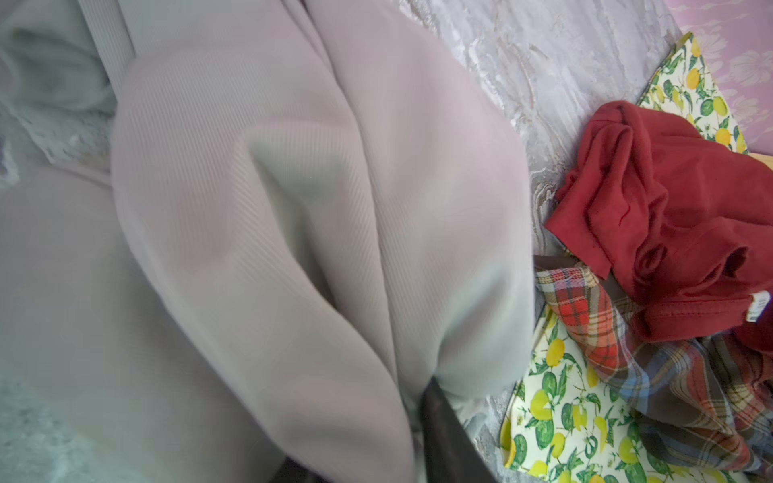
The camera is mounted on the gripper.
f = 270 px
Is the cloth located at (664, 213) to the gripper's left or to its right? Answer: Right
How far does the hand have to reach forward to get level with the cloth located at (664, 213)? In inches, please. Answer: 6.6 in
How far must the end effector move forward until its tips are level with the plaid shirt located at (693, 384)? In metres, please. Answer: 0.097 m
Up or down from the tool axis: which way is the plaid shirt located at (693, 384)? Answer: Down
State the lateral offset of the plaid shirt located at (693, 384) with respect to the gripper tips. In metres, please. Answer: 0.281 m right
